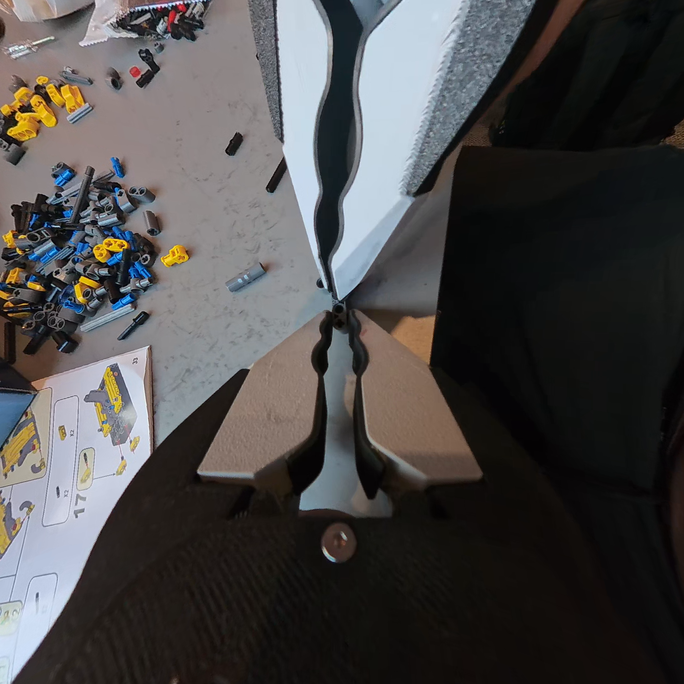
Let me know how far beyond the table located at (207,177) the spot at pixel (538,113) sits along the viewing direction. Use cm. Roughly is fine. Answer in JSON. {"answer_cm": 37}
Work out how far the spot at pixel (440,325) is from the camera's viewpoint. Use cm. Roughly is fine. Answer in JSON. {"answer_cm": 28}
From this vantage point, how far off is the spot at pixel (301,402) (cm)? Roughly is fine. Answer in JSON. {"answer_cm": 8}
